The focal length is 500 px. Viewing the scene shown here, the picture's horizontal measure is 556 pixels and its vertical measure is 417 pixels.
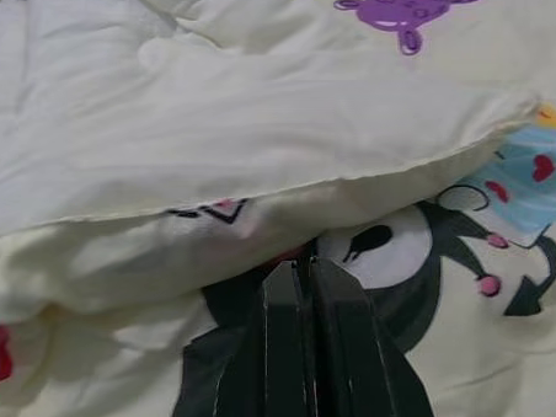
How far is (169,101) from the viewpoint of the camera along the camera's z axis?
1.089 ft

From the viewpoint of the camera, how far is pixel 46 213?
0.710ft

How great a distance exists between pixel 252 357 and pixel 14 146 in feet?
1.03

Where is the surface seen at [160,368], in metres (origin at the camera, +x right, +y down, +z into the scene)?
(-0.057, 0.077, 0.236)

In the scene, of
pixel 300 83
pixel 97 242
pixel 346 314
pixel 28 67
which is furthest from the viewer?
pixel 28 67

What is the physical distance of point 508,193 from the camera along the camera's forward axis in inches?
10.23

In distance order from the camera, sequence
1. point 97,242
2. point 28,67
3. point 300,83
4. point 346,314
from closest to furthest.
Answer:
point 346,314, point 97,242, point 300,83, point 28,67

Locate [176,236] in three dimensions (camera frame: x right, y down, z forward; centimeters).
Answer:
(-4.3, 1.2, 20.8)

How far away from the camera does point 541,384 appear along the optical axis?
213 millimetres

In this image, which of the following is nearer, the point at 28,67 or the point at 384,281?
the point at 384,281

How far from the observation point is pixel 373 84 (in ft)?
0.93

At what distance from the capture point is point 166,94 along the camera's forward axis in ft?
1.12

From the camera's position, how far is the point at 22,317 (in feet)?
0.67

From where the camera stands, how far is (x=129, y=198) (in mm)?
217

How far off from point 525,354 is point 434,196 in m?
0.08

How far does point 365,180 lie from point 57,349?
170 mm

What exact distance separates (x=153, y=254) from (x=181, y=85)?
0.563ft

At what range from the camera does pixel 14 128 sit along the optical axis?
35.9cm

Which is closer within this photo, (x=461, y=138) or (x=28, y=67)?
(x=461, y=138)

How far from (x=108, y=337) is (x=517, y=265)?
19.3 centimetres

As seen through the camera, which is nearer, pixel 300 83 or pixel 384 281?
pixel 384 281

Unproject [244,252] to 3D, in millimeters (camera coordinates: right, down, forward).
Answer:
(-16, 20, 223)

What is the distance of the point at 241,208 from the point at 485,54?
0.808ft
